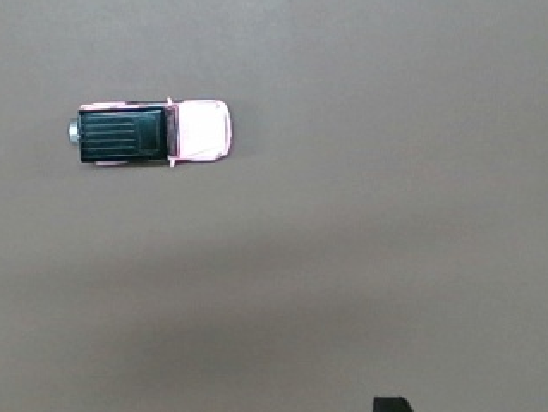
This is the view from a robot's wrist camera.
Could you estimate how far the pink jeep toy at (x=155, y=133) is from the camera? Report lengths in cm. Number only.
52.4
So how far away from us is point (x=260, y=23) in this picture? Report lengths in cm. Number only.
56.3
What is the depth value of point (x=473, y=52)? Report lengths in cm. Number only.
58.1
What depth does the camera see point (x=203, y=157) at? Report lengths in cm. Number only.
55.2
